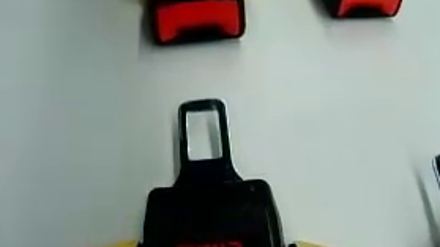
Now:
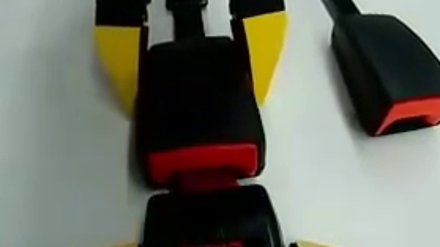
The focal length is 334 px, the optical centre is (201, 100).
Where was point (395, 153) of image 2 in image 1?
[354, 32]
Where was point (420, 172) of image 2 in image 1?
[378, 50]
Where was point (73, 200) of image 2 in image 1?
[93, 58]
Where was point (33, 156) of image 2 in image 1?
[61, 32]
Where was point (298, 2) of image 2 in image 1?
out of view
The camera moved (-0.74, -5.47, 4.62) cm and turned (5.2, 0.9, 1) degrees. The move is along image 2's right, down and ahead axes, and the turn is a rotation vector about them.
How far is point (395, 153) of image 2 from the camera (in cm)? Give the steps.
Same point in image 1: (354, 32)
Lens distortion: too large to triangulate
Depth ≈ 15.5 cm
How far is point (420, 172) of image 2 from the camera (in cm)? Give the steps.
Same point in image 1: (378, 50)
Lens distortion: too large to triangulate
Depth ≈ 14.7 cm
